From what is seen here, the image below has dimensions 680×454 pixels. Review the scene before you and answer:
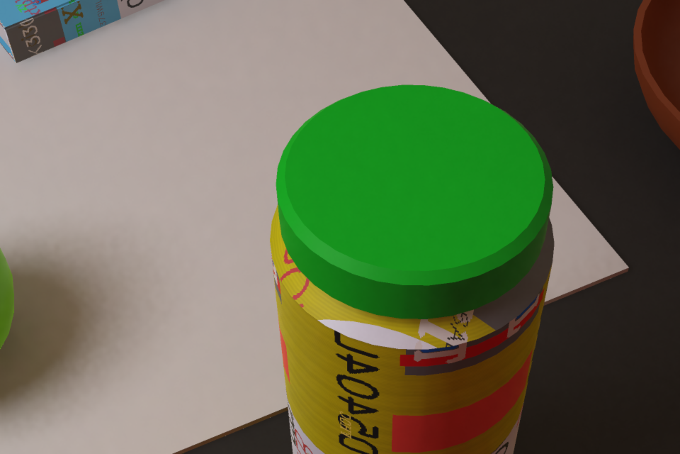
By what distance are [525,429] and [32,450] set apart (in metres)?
0.17

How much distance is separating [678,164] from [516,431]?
7.85 inches

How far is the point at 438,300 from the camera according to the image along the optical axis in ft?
0.68

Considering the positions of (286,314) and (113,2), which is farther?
(113,2)

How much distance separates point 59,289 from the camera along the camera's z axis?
15.61 inches

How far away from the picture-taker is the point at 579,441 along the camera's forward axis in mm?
352

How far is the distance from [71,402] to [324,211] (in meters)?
0.18

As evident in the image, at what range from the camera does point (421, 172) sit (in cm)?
22.2

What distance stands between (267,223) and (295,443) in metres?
0.15

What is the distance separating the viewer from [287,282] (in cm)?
22.7

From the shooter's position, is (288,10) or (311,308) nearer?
(311,308)

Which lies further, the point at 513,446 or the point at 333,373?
the point at 513,446

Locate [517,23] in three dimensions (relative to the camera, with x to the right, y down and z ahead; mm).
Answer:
(84, -97, 500)

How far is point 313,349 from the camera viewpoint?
23.2 cm

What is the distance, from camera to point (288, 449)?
1.155 ft

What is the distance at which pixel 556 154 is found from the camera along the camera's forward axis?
442mm

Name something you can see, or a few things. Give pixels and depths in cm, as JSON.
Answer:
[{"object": "jar", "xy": [410, 273], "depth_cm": 20.4}]

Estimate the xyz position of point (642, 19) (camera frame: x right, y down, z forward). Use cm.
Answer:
(12.3, -8.5, 42.8)
